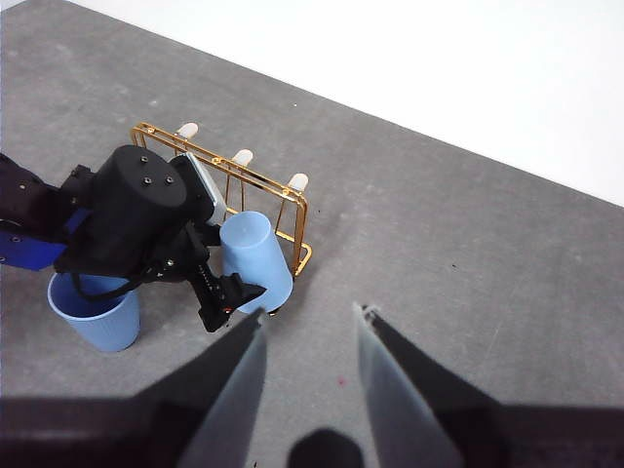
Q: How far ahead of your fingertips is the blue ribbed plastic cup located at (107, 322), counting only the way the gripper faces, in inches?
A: roughly 11.1 inches
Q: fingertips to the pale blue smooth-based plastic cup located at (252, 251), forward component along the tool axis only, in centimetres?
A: roughly 31.8 centimetres
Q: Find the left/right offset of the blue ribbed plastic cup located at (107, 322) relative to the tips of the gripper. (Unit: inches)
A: left by 8.5 inches
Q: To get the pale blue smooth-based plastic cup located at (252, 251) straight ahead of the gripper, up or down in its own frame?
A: down
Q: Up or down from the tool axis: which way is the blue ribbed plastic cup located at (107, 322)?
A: down
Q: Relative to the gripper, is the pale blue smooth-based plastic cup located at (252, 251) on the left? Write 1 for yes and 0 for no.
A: 1
